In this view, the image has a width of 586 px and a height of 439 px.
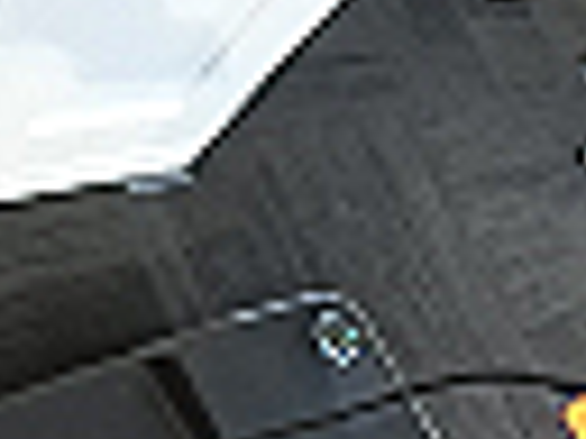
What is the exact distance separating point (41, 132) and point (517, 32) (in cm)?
132.9

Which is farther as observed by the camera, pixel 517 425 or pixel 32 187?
pixel 517 425

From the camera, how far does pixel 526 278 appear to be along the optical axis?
1535 millimetres

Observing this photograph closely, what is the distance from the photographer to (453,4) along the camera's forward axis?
1830mm

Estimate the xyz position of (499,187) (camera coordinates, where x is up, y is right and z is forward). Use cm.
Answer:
(6.5, 41.4, 161.8)

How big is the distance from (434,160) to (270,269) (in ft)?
1.583

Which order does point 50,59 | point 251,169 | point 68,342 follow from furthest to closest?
point 251,169
point 68,342
point 50,59

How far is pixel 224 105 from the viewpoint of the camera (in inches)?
42.81

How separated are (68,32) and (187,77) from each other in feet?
0.693

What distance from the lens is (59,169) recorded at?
3.458ft

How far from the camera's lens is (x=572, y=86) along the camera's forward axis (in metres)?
1.956

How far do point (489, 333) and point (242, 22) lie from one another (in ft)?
2.520

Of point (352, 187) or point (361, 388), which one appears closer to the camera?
point (361, 388)

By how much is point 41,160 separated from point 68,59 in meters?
0.219

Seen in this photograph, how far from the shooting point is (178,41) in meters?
0.882

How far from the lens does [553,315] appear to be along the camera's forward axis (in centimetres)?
153.0

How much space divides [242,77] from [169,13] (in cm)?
21.9

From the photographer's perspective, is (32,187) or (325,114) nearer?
(32,187)

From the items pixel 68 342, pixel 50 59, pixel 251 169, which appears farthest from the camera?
pixel 251 169

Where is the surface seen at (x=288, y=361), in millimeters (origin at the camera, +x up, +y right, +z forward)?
(-148, -3, 860)

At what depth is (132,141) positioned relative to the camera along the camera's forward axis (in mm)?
1073

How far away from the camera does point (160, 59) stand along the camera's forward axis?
0.897 m

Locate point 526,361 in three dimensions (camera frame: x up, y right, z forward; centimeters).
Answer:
(-25.2, 41.5, 141.9)
